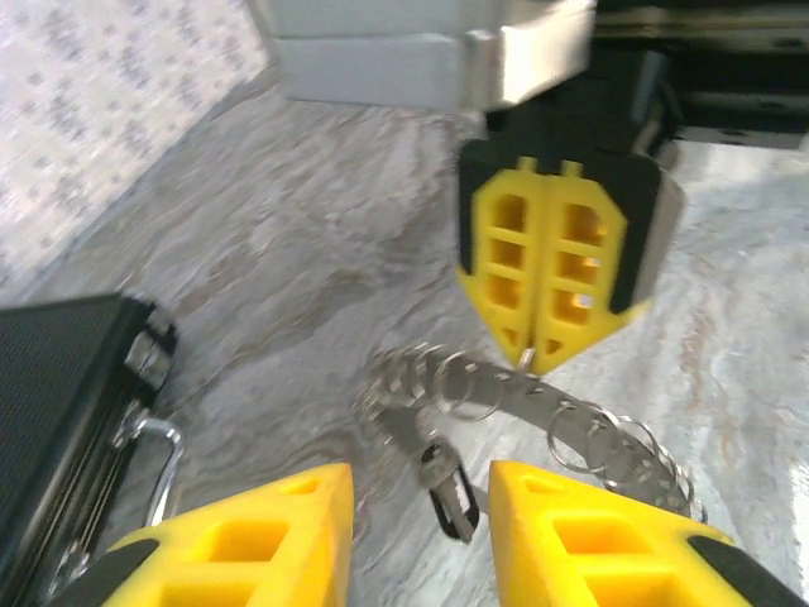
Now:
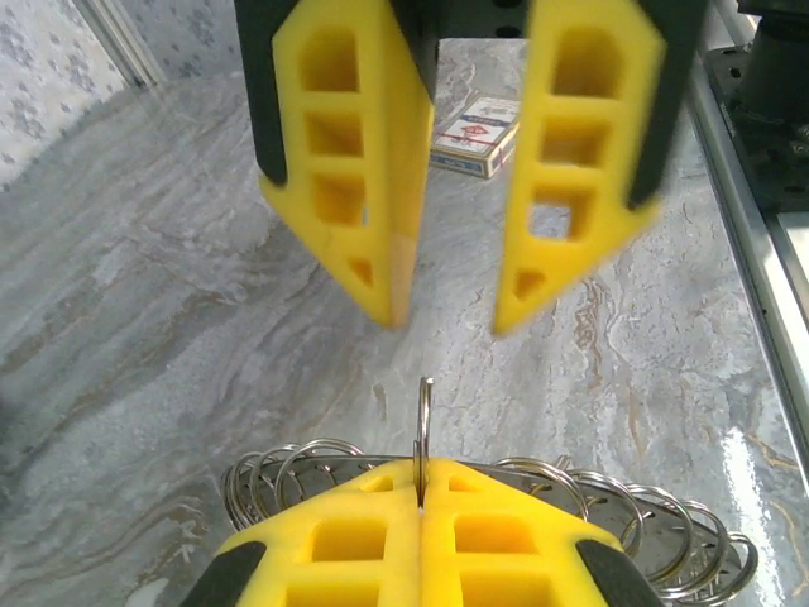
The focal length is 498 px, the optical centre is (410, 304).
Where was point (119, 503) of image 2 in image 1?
[279, 436]
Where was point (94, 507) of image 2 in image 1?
[258, 436]
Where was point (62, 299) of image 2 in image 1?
[223, 259]
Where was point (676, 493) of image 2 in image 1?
[758, 508]
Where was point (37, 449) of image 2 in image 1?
[210, 382]
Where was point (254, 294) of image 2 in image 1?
[391, 279]
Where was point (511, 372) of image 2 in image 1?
[618, 383]
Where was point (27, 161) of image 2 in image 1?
[185, 129]
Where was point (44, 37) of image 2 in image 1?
[210, 20]
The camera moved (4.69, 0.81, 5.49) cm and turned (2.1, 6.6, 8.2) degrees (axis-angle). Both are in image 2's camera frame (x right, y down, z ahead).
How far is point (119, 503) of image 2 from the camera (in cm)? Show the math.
Same point in image 1: (279, 436)
Lens distortion: small
Without the rotation = (279, 436) rotated by (-2.1, -6.6, -8.2) degrees = (237, 483)
Parallax in x = 237 - 119 = 118 px
Pixels from centre = 237 - 410 = -173 px
Depth = (focal length * move right - pixels from centre * move ahead) / parallax = (498 * 4.69 - (-173) * 5.49) / 118 = (2335.62 - (-949.77)) / 118 = 3285.39 / 118 = 27.8 cm
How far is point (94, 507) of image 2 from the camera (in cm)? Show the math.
Same point in image 1: (258, 436)
Lens distortion: small
Without the rotation = (258, 436) rotated by (-2.1, -6.6, -8.2) degrees = (214, 487)
Parallax in x = 214 - 94 = 120 px
Pixels from centre = 214 - 410 = -196 px
Depth = (focal length * move right - pixels from centre * move ahead) / parallax = (498 * 4.69 - (-196) * 5.49) / 120 = (2335.62 - (-1076.04)) / 120 = 3411.66 / 120 = 28.4 cm
